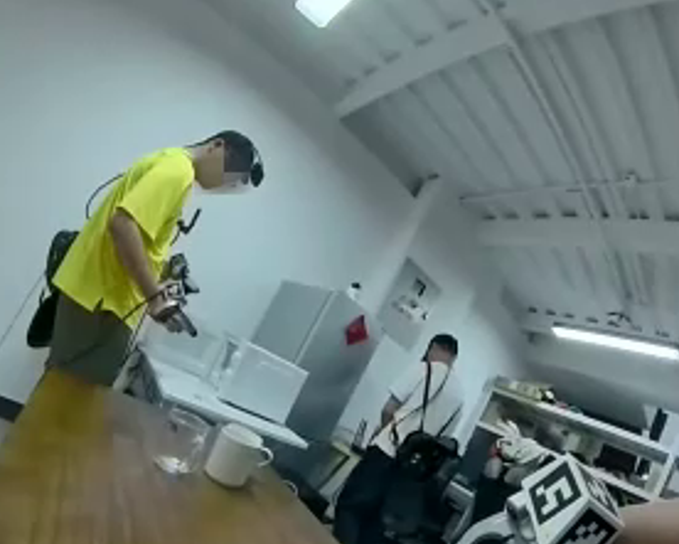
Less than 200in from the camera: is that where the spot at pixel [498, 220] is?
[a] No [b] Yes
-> [b]
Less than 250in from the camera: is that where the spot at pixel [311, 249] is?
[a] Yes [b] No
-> [a]
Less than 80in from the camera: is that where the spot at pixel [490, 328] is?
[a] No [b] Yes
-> [a]
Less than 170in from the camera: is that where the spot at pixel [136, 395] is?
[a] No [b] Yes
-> [b]
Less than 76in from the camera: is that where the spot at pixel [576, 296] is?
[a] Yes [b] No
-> [b]
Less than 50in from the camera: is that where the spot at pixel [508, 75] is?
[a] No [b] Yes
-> [a]
